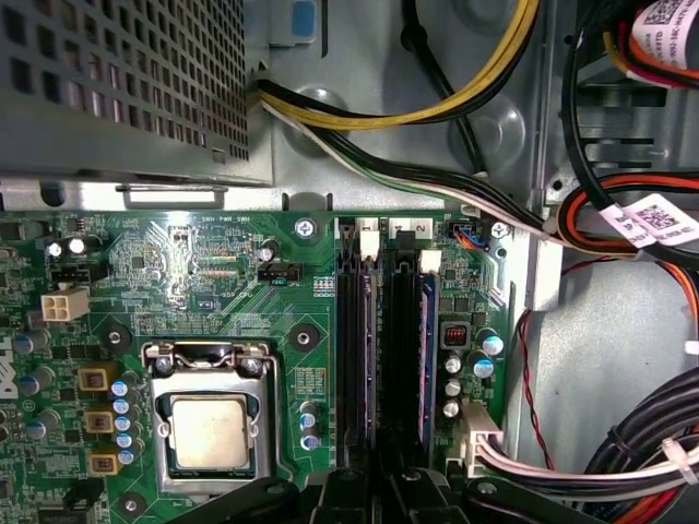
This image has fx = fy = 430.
Query: is the processor socket thinner than 2 centimetres across
Return a boolean.
Result: False
